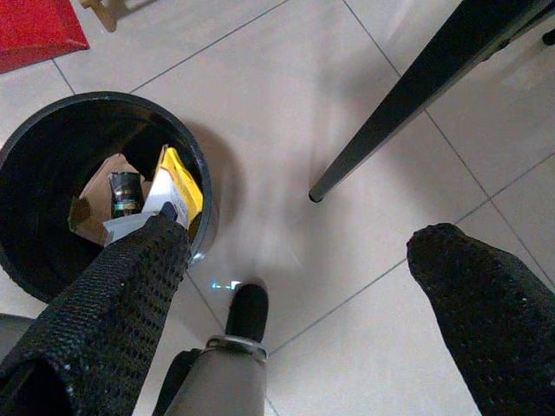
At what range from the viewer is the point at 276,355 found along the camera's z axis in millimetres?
628

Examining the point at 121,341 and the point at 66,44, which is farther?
the point at 66,44

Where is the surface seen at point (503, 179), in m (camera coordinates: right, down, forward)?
(0.440, -0.048, 0.683)

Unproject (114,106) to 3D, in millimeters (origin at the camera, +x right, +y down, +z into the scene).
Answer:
(-213, -129, 461)

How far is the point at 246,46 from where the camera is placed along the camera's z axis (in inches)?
27.71

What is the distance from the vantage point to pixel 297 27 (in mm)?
711

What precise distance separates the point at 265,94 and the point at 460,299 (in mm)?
657

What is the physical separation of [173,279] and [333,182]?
16.42 inches

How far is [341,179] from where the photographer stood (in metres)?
0.48

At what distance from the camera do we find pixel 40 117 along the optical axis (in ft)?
1.41

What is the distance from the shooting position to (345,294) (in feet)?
2.11

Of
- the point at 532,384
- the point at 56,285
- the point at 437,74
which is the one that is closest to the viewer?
the point at 532,384

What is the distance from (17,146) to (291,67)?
0.48 meters

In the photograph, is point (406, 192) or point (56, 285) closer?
point (56, 285)

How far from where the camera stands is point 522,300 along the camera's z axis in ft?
0.21

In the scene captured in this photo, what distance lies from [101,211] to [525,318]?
2.033 ft

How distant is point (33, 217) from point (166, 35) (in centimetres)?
43.8

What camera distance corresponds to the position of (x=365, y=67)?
0.70 m

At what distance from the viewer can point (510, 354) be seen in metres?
0.07

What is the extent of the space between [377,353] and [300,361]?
0.14 meters

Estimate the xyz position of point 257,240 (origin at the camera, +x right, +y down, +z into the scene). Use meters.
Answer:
(-0.038, 0.067, 0.654)

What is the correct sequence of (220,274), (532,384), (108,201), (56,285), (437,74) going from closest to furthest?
(532,384), (437,74), (56,285), (108,201), (220,274)

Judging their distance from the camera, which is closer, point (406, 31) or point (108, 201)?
point (108, 201)
